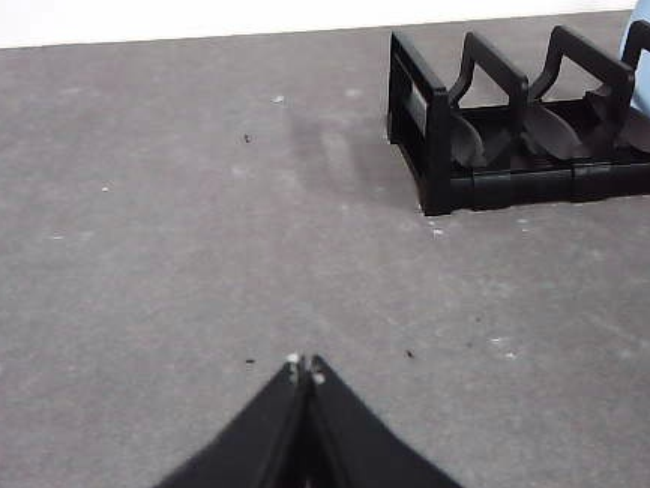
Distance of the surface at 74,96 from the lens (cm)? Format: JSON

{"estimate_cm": 59.2}

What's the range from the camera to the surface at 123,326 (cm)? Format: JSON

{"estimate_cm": 33.2}

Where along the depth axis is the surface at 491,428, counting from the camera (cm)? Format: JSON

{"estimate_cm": 27.7}

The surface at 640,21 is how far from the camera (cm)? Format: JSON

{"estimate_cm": 47.6}

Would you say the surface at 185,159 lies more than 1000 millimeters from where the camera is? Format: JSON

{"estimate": false}

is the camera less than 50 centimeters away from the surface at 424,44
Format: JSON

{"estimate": false}

